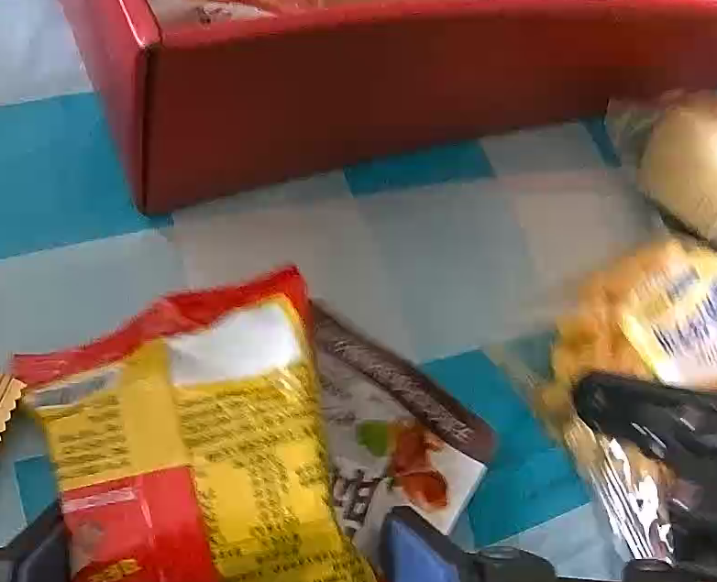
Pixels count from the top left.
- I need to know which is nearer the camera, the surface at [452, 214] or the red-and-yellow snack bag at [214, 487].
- The red-and-yellow snack bag at [214, 487]
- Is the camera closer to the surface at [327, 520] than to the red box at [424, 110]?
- Yes
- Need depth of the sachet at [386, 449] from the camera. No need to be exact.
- Around 0.17 m
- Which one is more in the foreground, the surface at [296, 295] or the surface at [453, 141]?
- The surface at [296, 295]
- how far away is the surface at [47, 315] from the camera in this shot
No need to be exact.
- Around 0.17 m
